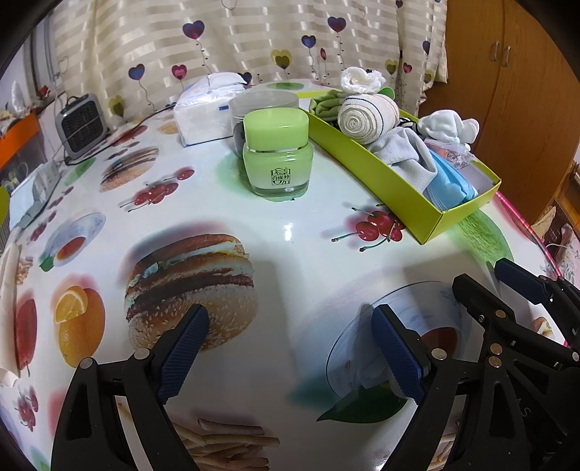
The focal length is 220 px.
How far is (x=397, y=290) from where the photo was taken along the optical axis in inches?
4.92

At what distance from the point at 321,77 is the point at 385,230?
696 millimetres

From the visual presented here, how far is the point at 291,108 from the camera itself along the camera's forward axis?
0.497 feet

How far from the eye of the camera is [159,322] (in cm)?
11.2

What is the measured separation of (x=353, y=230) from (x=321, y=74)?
70.1 cm

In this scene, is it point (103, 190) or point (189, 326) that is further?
point (103, 190)

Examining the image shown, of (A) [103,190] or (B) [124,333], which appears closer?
(B) [124,333]

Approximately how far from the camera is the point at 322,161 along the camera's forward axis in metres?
0.210

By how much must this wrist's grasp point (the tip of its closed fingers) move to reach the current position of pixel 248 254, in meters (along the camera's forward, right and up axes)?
(0.012, -0.026, 0.029)

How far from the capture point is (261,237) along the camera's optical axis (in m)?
0.151

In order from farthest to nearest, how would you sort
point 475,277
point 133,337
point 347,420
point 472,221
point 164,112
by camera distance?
point 164,112 → point 472,221 → point 475,277 → point 133,337 → point 347,420

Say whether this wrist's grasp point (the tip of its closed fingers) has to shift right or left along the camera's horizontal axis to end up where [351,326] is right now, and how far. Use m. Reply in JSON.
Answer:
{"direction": "right", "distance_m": 0.034}

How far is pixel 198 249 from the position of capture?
145 mm

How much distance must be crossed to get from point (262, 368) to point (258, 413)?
0.024 meters

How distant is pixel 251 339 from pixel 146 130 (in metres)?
0.413

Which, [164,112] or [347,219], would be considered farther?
[164,112]

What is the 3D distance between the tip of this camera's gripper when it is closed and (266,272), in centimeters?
2.4

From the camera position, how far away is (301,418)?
0.272 feet

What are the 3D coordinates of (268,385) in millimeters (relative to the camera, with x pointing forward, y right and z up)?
(94, -10, -68)

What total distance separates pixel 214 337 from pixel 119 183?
22.6cm

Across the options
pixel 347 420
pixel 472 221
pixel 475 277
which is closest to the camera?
pixel 347 420

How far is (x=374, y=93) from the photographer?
0.524 ft

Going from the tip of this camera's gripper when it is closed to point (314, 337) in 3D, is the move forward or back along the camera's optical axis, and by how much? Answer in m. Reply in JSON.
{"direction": "back", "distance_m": 0.021}

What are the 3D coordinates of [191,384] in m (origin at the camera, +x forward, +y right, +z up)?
(0.092, -0.051, -0.072)

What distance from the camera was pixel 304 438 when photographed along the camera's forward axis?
7.6cm

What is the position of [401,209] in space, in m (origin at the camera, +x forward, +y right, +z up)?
(0.153, 0.085, 0.028)

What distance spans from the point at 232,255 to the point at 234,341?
5.7 cm
